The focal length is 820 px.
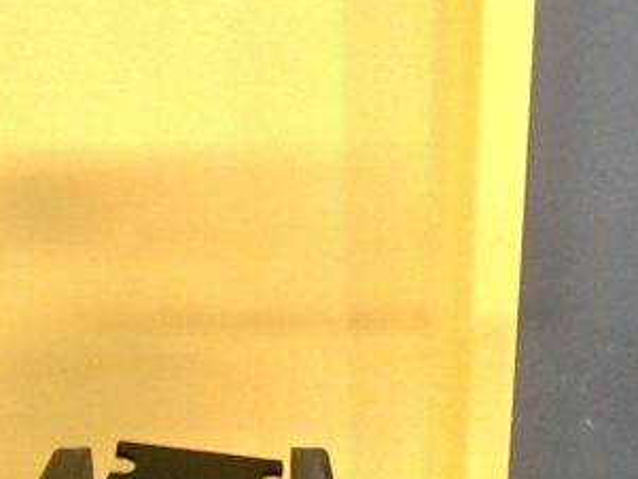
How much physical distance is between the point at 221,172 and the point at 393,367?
9.7 centimetres

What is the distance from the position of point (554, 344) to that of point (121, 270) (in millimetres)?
161

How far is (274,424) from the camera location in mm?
320

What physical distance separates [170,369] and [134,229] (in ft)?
0.19

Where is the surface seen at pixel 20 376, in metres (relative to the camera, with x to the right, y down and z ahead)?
(-0.118, 0.054, 0.313)

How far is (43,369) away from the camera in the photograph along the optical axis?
312 millimetres

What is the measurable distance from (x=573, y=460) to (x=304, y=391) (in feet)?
0.35

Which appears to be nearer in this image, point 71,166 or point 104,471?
point 71,166

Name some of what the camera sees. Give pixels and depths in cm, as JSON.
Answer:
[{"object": "yellow tray", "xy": [115, 132], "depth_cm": 28.1}]

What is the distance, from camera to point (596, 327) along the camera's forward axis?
12.18 inches

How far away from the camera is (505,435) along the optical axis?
0.977 ft

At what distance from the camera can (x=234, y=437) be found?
322 millimetres

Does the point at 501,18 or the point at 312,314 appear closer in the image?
the point at 501,18

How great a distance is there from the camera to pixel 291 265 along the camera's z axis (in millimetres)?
298

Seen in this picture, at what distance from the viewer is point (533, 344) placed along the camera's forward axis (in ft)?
1.02

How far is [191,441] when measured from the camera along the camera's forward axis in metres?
0.32

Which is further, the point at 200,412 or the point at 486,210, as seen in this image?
the point at 200,412

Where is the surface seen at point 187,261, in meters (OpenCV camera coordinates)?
(-0.048, 0.008, 0.297)
